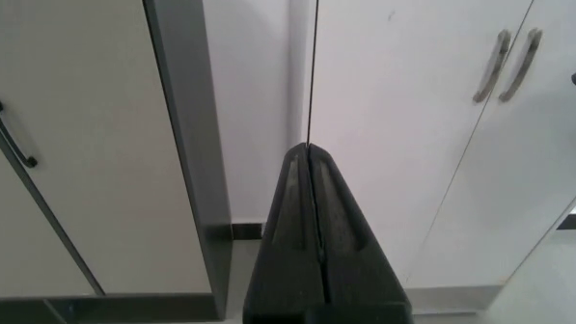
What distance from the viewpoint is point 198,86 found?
0.538 metres

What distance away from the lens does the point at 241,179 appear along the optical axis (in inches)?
32.56

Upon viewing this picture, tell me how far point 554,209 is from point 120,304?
95.9cm

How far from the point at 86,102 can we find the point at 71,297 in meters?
0.519

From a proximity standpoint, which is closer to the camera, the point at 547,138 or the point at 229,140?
the point at 547,138

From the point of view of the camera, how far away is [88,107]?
399 millimetres

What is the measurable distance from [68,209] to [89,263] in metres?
0.155

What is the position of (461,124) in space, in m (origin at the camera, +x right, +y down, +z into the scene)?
(0.247, -0.053, 0.453)

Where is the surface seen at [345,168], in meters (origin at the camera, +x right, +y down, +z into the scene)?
(0.088, 0.010, 0.487)

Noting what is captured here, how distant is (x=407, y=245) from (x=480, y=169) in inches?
7.92

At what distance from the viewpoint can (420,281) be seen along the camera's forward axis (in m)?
0.719

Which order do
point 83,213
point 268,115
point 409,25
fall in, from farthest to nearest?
1. point 268,115
2. point 83,213
3. point 409,25

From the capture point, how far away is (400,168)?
1.614ft

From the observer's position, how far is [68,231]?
53.6cm

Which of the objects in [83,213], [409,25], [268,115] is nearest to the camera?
[409,25]

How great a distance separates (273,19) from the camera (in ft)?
1.968

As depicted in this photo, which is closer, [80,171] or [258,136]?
[80,171]

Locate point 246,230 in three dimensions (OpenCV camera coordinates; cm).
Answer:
(-12.5, 20.7, 94.0)

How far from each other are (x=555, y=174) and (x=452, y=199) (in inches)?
6.50

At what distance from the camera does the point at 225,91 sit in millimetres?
680

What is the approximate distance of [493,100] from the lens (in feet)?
1.414

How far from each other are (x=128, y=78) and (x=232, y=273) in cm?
65.4

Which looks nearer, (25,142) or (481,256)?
(25,142)
